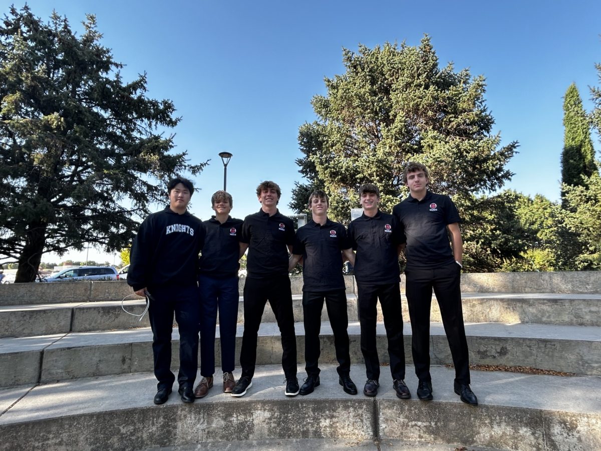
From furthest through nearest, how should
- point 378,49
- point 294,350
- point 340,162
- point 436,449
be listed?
point 378,49 > point 340,162 > point 294,350 > point 436,449

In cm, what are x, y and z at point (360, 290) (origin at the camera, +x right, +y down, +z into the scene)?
(57, 61, 295)

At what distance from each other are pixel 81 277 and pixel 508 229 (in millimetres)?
21504

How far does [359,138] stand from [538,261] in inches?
562

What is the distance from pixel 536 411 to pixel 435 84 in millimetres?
14995

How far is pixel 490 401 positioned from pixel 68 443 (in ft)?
11.2

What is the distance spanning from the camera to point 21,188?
10766 mm

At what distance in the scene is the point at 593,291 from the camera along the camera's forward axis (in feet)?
20.9

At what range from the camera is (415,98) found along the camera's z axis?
522 inches

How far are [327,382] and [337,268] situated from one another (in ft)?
3.77

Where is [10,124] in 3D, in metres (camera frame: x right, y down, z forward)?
(-10.05, -3.49, 10.80)

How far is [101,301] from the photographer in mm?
6762

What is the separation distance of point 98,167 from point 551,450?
14062mm

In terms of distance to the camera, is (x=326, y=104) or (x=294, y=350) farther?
(x=326, y=104)

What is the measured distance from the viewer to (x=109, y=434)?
253cm

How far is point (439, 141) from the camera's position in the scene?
1244 cm

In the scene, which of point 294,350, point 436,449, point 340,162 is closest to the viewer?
point 436,449

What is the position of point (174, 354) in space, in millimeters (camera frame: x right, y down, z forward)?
(-1451, 1480, 3592)

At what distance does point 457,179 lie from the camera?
1211 cm

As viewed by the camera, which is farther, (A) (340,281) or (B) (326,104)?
(B) (326,104)

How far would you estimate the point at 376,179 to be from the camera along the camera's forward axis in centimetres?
1279

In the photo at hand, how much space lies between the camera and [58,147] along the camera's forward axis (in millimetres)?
11203

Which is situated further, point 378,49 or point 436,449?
point 378,49
